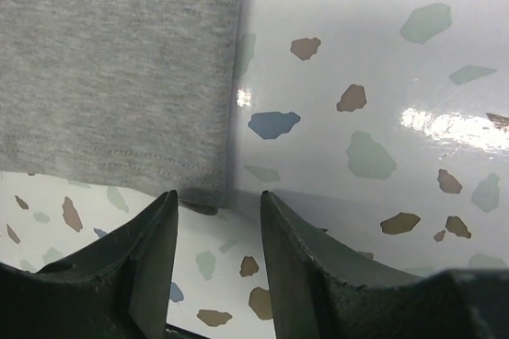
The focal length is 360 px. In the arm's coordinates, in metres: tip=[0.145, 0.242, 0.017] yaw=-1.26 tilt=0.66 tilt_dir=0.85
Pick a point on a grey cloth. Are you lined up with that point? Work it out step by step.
Grey cloth: at (78, 50)
Spot straight below the gripper: (222, 196)
Offset right in the picture ≈ -0.065 m
Offset up in the picture ≈ 0.059 m
Picture right, in the arm's axes = (cos(yaw), sin(yaw)) = (cos(-1.26), sin(-1.26)) = (0.306, -0.952)
Picture up, in the arm's axes = (-sin(yaw), cos(yaw)) = (0.952, 0.306)
Move = offset right × picture right + offset up × picture up = -0.065 × (0.306, -0.952) + 0.059 × (0.952, 0.306) = (0.036, 0.080) m
Goal = tip + move = (0.145, 0.242) + (0.036, 0.080) = (0.181, 0.322) m
Distance to move = √(0.036² + 0.080²) = 0.088 m
Lined up (within 0.02 m)? 0.088 ≥ 0.02, so no
